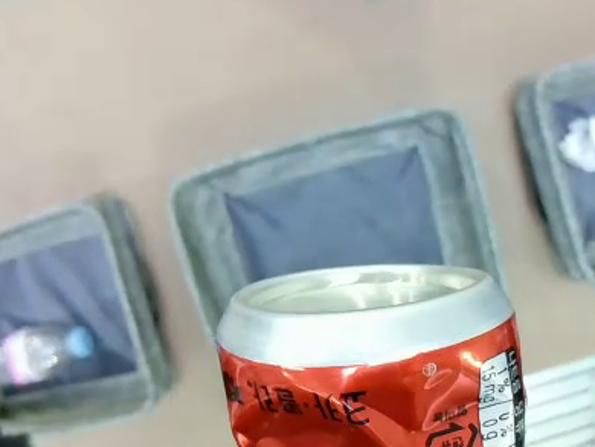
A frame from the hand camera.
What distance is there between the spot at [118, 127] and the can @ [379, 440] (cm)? 57.0 centimetres
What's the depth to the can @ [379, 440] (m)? 0.080 metres
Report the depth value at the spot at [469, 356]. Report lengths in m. 0.083 metres
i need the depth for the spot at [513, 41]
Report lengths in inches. 21.7 inches
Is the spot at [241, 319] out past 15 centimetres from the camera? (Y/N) N
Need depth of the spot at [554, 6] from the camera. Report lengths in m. 0.544 metres
